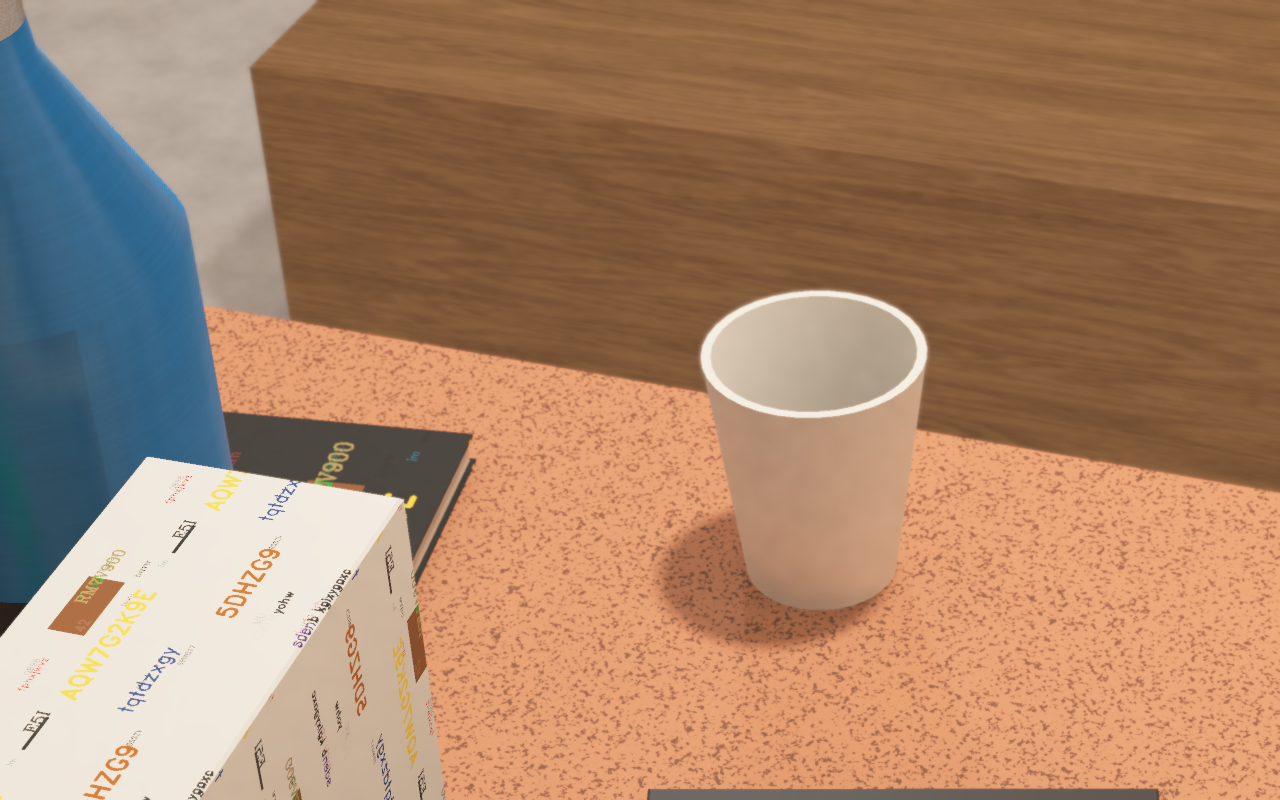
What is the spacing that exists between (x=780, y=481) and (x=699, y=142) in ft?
3.86

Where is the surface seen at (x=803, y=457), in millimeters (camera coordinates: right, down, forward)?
(51, 18, 910)

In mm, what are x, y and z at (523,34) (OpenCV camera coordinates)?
(-88, -275, 2202)

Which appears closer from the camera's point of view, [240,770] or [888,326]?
[240,770]

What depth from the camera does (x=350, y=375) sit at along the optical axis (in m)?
1.09

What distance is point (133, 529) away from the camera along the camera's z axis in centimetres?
66.2

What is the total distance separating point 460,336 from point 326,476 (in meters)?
1.25

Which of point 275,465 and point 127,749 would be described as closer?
point 127,749

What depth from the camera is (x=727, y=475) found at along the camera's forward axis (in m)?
0.95

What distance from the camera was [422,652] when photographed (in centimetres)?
69.0

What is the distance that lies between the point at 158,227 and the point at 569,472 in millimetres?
334

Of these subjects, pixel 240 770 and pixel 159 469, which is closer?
pixel 240 770

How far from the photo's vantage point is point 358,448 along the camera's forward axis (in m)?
1.03

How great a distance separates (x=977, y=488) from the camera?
1.00 m

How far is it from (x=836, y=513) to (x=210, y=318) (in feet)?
1.02

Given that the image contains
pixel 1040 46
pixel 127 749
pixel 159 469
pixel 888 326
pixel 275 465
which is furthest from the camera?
pixel 1040 46

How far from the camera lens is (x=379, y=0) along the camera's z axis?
2264 millimetres

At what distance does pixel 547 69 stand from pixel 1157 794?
1378mm

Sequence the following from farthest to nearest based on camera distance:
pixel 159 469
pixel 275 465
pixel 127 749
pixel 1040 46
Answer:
1. pixel 1040 46
2. pixel 275 465
3. pixel 159 469
4. pixel 127 749

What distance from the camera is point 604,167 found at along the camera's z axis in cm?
212.3

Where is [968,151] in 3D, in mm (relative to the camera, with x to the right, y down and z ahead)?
(227, -172, 2017)

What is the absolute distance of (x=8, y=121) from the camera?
686 millimetres

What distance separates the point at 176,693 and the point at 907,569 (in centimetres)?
40.2
